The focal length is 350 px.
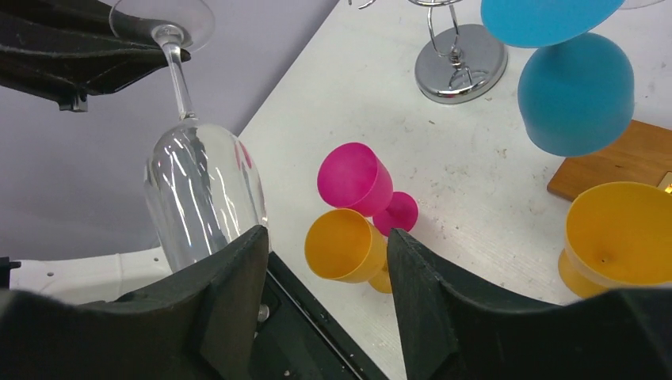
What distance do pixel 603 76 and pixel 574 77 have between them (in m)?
0.02

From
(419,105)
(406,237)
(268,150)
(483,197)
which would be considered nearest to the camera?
(406,237)

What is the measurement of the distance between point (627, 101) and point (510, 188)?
233 mm

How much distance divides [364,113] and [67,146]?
53.5 centimetres

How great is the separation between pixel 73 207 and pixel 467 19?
0.82 metres

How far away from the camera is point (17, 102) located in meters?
0.53

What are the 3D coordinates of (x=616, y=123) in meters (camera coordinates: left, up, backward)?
(-0.217, 0.050, -0.260)

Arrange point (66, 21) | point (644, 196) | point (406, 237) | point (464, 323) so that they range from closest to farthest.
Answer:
point (464, 323), point (406, 237), point (66, 21), point (644, 196)

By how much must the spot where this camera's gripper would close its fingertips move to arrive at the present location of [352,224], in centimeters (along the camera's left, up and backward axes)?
(-2.5, -2.3, -25.6)

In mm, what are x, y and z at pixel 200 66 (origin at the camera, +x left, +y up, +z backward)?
(267, 247, -689)

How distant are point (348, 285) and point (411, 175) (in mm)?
202

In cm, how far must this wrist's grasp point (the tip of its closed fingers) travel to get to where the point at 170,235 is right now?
10.1

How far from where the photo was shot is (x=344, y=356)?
1.664 ft

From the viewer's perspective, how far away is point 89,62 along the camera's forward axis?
0.24 m

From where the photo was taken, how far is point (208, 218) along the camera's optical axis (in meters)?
0.19

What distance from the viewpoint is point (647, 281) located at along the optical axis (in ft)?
0.88

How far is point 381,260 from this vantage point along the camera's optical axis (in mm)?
394

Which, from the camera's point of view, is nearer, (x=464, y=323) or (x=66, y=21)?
(x=464, y=323)

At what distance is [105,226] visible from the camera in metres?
0.72

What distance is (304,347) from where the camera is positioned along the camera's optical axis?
1.762 ft

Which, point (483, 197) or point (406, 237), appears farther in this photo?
point (483, 197)

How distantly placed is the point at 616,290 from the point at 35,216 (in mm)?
827

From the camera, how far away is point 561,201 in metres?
0.44

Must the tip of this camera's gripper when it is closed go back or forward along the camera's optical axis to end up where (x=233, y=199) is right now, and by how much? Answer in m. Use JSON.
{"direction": "forward", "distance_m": 0.050}

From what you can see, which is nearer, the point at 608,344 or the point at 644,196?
the point at 608,344

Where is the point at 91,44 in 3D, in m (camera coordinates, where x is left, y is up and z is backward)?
(0.162, 0.097, -0.228)

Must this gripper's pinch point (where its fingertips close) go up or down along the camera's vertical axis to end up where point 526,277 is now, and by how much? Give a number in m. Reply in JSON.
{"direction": "down", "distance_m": 0.092}
